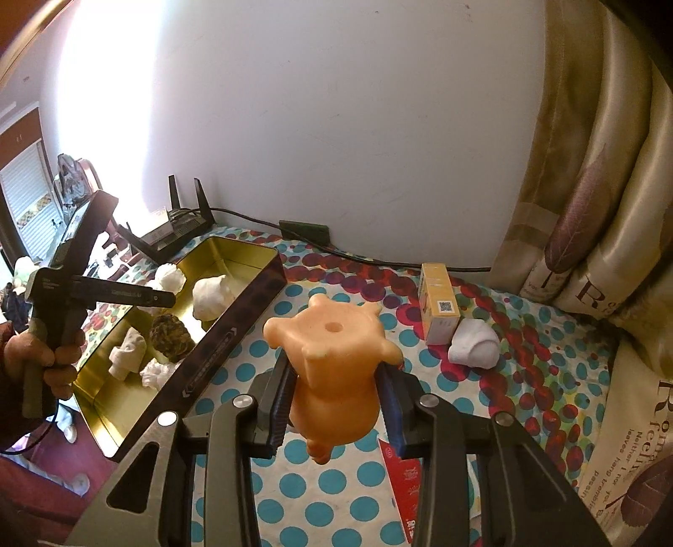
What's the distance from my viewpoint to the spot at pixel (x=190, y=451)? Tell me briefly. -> It's about 2.3 inches away.
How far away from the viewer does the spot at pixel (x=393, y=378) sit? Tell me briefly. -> 3.4 inches or so.
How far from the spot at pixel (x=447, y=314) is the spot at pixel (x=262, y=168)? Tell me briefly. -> Straight line: 14.4 inches.
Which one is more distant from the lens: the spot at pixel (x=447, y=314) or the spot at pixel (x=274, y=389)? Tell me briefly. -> The spot at pixel (x=447, y=314) is deeper.
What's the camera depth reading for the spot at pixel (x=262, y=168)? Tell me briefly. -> Somewhere near 15.7 inches.
